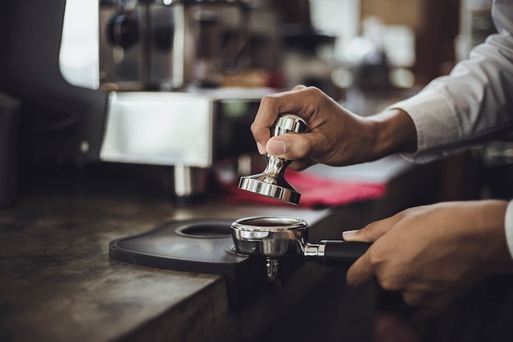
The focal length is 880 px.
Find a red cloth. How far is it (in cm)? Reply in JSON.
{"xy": [312, 192], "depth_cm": 111.8}
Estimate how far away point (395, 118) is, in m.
0.984
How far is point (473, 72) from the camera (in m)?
1.023
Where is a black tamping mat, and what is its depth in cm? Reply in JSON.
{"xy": [197, 255], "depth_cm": 76.0}
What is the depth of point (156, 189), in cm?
116.3
